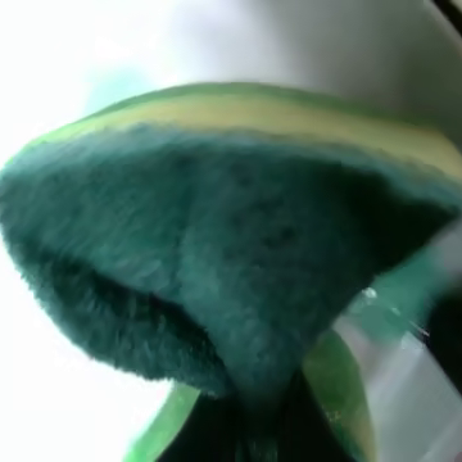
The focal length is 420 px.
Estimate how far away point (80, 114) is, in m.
0.076
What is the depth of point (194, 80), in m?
0.079
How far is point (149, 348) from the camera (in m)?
0.075
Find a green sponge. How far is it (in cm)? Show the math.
Position in the image: (214, 207)
Endpoints: (115, 106), (338, 314)
Apparent size = √((338 - 115)² + (314 - 106)²) = 305 px
Physical size ≈ 5.5 cm
Depth = focal length × physical size / apparent size = 420 × 5.5 / 305 = 7.6 cm
